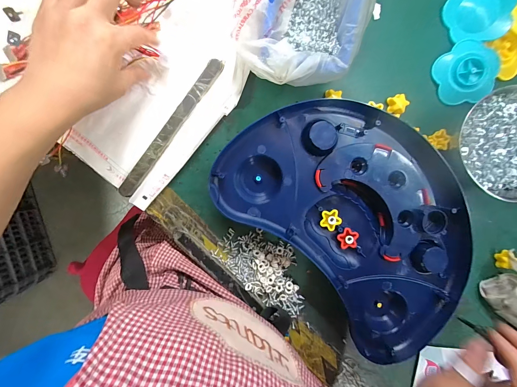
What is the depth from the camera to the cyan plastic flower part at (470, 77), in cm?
33.0
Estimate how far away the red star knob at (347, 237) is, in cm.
33.0
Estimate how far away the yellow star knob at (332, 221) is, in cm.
32.8
